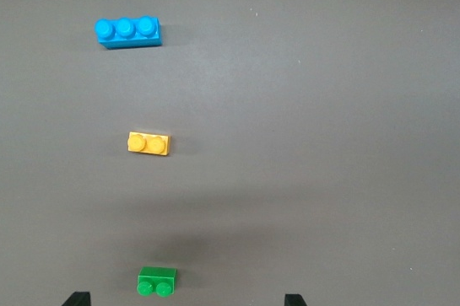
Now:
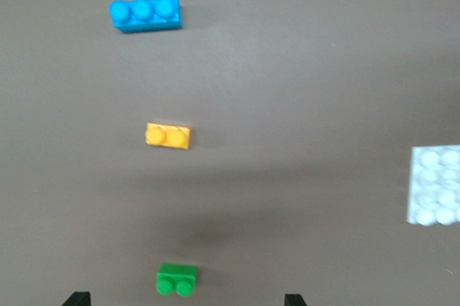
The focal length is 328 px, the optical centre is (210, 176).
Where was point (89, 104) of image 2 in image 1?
[73, 113]
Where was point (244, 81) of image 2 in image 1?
[219, 93]
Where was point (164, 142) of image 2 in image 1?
[144, 148]
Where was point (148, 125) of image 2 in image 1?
[130, 133]
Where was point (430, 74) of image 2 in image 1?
[385, 88]
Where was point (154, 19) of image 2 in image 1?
[136, 37]
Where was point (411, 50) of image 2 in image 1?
[367, 67]
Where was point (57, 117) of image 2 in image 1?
[43, 126]
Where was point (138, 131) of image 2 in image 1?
[119, 139]
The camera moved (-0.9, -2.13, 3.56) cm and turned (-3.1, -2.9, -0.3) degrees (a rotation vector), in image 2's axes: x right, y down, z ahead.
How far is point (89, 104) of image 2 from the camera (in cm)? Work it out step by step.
In image 1: (73, 113)
Lens distortion: small
Without the rotation = (73, 113) rotated by (3.1, 2.9, 0.3) degrees = (91, 95)
Disparity in y = 95 − 104 = -9 px, too small to triangulate
Depth by eye ≈ 52.2 cm
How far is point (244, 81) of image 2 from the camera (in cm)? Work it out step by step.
In image 1: (219, 93)
Lens distortion: small
Without the rotation = (219, 93) rotated by (3.1, 2.9, 0.3) degrees = (236, 74)
Disparity in x = 236 − 244 = -8 px, too small to triangulate
Depth by eye ≈ 50.4 cm
